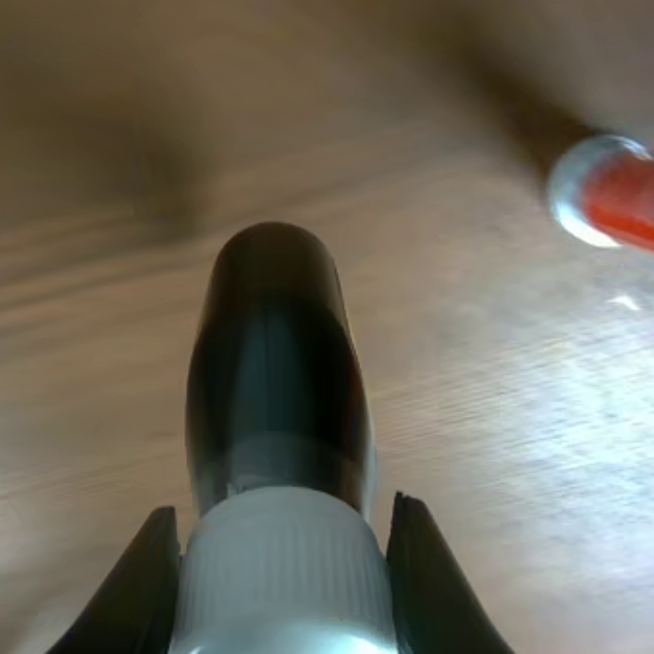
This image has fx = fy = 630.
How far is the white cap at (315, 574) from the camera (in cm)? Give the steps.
Real span: about 2.3 cm
Edges: (183, 574), (387, 574)
Span in pixels = 387 - 183 = 204 px
Depth = focal length * real span / span in pixels = 630 * 2.3 / 204 = 7.1 cm
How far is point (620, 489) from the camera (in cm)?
25.4
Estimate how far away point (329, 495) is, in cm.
8.0
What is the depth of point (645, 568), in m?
0.27
